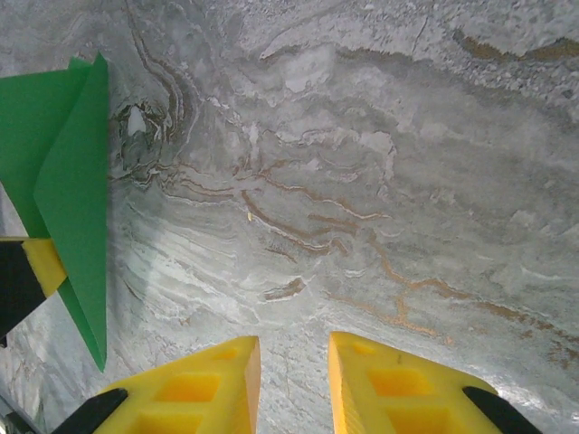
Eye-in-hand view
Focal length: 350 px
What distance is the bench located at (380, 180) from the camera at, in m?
Looks like 0.124 m.

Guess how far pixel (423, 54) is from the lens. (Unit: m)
0.112 m or so.

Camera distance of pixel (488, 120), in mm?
Pixel (488, 120) sits about 102 mm away.

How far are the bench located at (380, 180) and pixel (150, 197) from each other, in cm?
roughly 15.1 cm

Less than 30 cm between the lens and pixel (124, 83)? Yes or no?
Yes.

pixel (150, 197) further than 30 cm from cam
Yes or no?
No.

